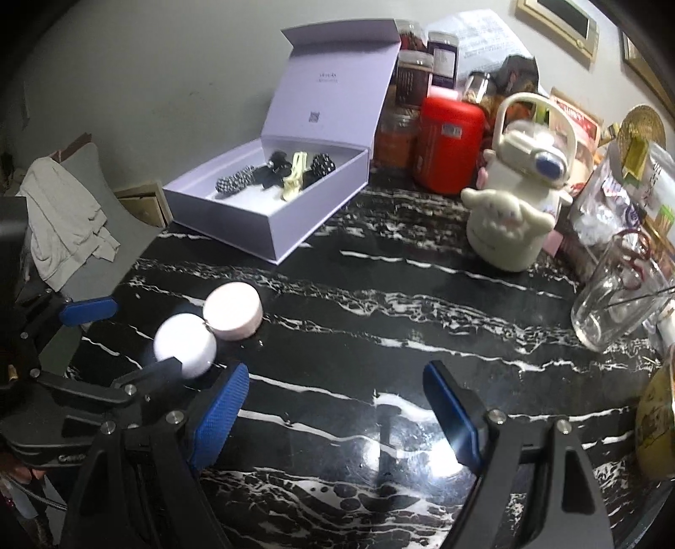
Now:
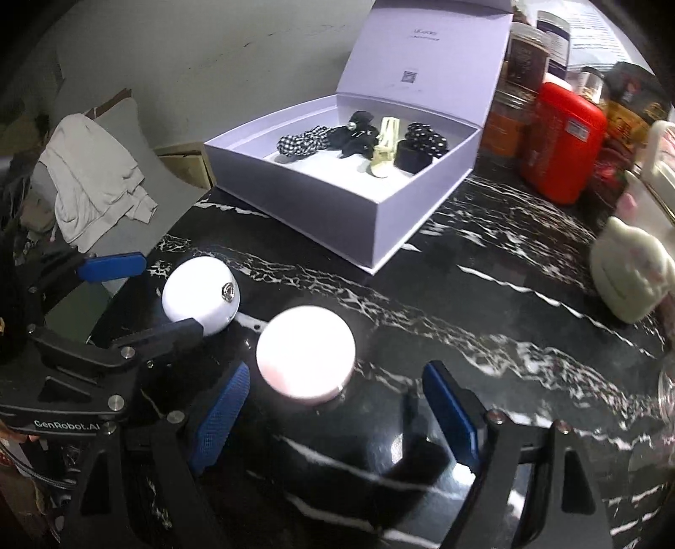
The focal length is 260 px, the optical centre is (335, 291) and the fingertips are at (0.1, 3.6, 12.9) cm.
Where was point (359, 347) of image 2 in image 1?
[266, 306]
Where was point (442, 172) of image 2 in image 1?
[327, 189]
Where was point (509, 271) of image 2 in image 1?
[385, 249]
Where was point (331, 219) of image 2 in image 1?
[247, 233]
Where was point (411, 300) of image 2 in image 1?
[303, 276]
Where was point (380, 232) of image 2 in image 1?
[275, 235]
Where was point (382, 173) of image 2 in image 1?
[290, 197]
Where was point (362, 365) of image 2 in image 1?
[269, 316]
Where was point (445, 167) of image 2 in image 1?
[330, 184]
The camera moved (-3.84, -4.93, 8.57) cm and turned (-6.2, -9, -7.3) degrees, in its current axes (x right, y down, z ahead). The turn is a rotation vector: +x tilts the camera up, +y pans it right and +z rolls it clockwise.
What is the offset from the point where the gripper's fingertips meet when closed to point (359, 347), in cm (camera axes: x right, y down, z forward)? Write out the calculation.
Match in image 1: (266, 306)
Lens distortion: small
With the camera's turn undone = (266, 306) rotated by (6.2, 9, 7.3) degrees = (309, 272)
Shift in y = 272 - 347 = -75 px
Pixels from centre = 272 - 291 = -19 px
Depth = (focal length * move down - pixels from centre * move ahead) / shift = (260 * (-4.93) - (-19) * 8.57) / (-75) = (-1281.8 - (-162.83)) / (-75) = -1118.97 / (-75) = 14.9 cm
Right of the camera = (x - centre x) * depth / focal length = (359 - 335) * 14.9 / 260 = 1.4 cm
Down from the camera = (y - centre y) * depth / focal length = (347 - 291) * 14.9 / 260 = 3.2 cm
Offset = (right, down, depth) - fingertips = (1.4, 3.2, 14.9) - (0.1, 3.6, 12.9) = (1.3, -0.4, 2.0) cm
Between the fingers? no
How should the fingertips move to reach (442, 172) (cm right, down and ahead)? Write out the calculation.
Match in image 1: (327, 189)
Lens distortion: too large to triangulate
Estimated depth ≈ 18.2 cm
Right of the camera ≈ 8.6 cm
Down from the camera ≈ -9.7 cm
Offset = (right, down, depth) - fingertips = (8.6, -9.7, 18.2) - (0.1, 3.6, 12.9) = (8.5, -13.3, 5.3) cm
Between the fingers? no
